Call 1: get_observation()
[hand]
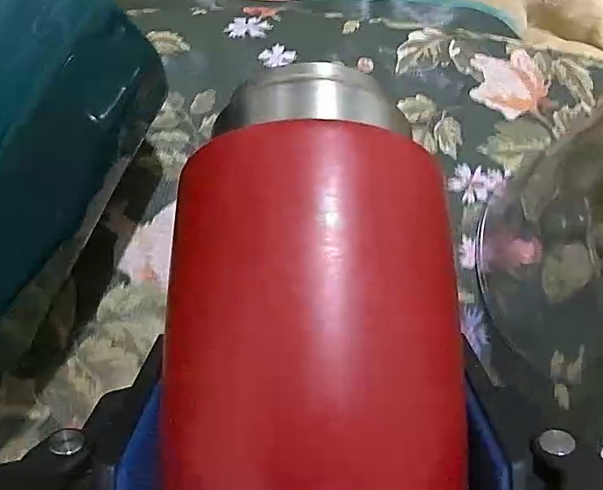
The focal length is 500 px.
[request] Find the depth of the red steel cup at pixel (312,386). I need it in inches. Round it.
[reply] 3 inches.
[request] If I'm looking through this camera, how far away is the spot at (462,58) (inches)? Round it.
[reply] 7 inches.
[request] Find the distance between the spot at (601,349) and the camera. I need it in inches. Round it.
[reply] 4 inches.
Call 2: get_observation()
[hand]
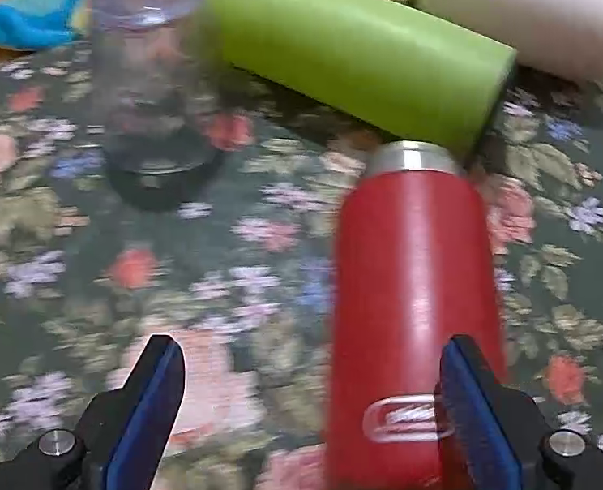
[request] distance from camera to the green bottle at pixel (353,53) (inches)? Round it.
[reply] 9 inches.
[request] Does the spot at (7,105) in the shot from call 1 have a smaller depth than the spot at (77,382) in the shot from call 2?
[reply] Yes.
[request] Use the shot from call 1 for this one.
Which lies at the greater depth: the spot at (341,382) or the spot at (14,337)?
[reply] The spot at (14,337).
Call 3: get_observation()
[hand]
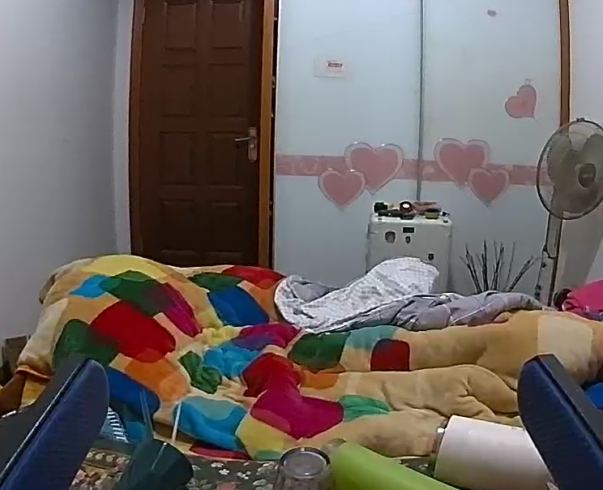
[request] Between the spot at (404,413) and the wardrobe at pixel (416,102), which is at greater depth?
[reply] The wardrobe at pixel (416,102).
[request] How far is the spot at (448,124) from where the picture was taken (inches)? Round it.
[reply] 91 inches.
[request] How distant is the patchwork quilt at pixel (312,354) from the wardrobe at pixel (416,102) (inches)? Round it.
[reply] 64 inches.
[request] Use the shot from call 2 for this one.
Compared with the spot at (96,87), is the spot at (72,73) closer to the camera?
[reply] No.
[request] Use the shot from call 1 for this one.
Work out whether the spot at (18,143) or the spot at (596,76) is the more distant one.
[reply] The spot at (596,76).
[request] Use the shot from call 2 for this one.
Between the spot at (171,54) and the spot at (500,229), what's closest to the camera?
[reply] The spot at (171,54).
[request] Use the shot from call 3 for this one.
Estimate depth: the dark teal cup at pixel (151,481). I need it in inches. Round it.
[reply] 19 inches.
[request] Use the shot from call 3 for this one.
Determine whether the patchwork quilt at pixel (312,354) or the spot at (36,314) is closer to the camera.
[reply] The patchwork quilt at pixel (312,354).
